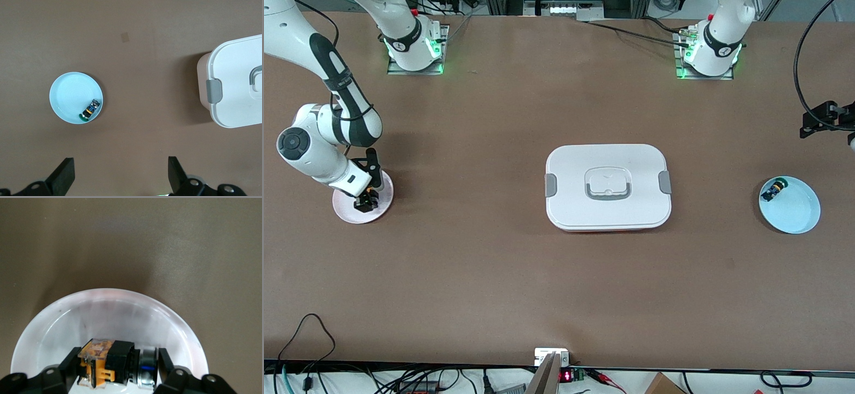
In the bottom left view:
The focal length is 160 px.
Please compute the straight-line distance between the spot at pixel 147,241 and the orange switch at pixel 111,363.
~0.110m
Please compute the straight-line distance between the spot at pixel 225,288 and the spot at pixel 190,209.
~0.080m
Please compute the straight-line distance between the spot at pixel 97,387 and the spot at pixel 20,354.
~0.085m
